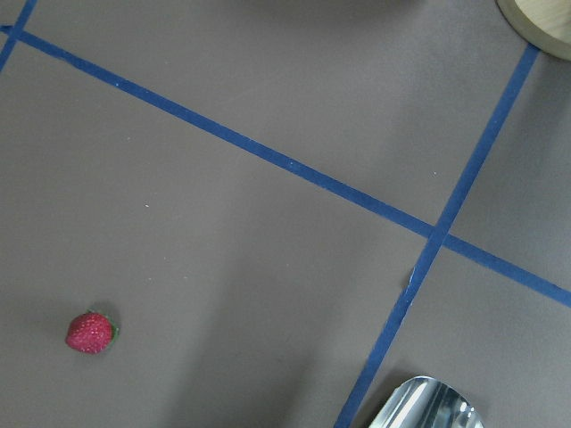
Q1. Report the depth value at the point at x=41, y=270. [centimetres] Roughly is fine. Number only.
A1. 34

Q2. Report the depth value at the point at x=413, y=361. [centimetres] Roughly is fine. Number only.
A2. 30

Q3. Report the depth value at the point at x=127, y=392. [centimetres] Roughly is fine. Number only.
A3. 33

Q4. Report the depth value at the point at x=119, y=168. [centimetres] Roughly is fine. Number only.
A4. 34

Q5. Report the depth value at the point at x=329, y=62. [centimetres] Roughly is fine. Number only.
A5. 32

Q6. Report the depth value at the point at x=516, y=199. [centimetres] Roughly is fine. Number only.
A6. 30

